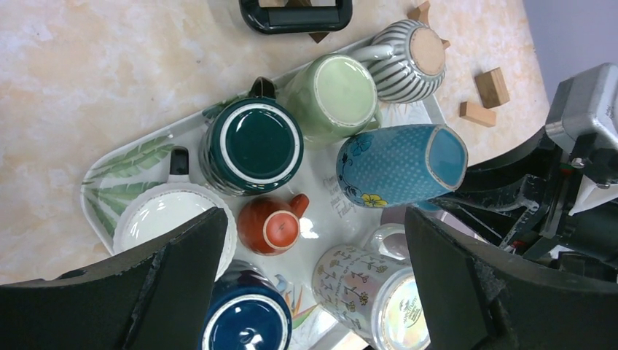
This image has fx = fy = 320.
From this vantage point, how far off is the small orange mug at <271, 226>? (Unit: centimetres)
Maybe 29.9 cm.

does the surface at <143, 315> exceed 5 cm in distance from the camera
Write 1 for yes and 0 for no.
1

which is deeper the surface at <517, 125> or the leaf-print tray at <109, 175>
I'd go with the surface at <517, 125>.

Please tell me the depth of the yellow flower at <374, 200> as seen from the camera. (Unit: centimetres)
Roughly 29.9 cm from the viewpoint.

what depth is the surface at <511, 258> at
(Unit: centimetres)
It's 8.7 cm away.

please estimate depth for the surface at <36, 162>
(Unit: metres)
Depth: 0.271 m.

